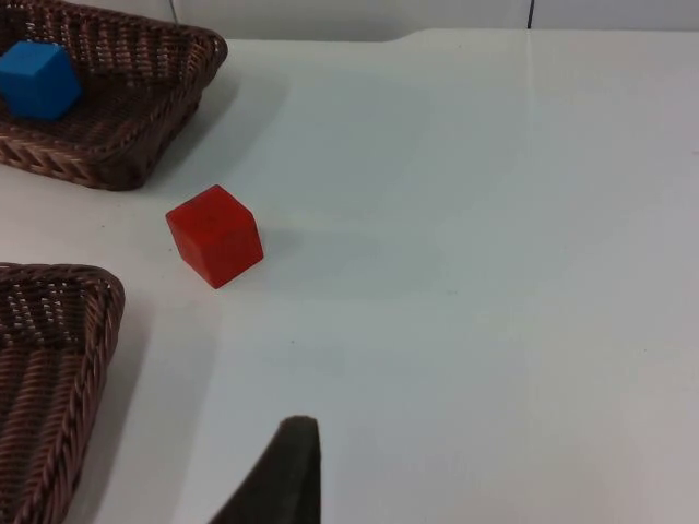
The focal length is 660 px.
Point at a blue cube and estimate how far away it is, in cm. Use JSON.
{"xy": [39, 86], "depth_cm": 60.2}
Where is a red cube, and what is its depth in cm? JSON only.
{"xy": [212, 226], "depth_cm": 48.6}
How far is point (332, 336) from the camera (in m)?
0.47
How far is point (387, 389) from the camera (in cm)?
44.2
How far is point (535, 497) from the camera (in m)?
0.39
